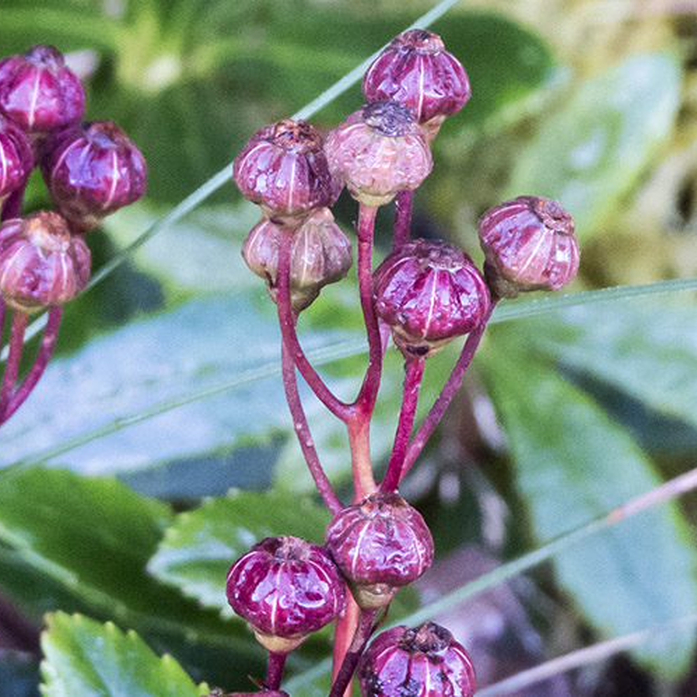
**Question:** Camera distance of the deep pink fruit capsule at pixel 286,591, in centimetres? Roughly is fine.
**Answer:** Approx. 7 cm.

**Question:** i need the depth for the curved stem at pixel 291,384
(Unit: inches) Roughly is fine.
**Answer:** Approx. 3 in.

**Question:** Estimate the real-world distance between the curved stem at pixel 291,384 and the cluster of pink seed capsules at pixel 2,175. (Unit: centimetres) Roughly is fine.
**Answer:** Approx. 2 cm.

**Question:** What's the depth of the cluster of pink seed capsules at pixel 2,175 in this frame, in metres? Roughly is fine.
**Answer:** Approx. 0.08 m.

